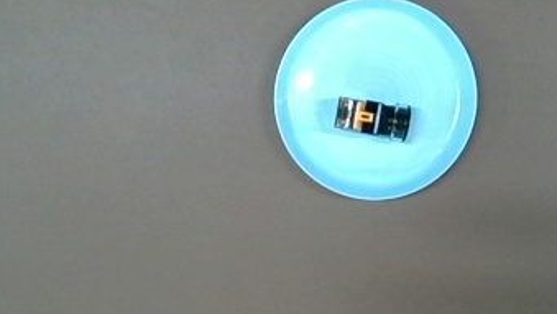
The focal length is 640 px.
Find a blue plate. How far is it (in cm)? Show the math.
Position in the image: (386, 50)
Endpoints: (275, 98), (475, 98)
Apparent size = 475 - 275 = 200 px
Actual size ≈ 18.5 cm
Depth = focal length × actual size / apparent size = 640 × 18.5 / 200 = 59.2 cm
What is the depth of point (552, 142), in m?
0.600
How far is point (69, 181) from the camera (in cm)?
61.8
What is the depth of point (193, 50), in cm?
60.3
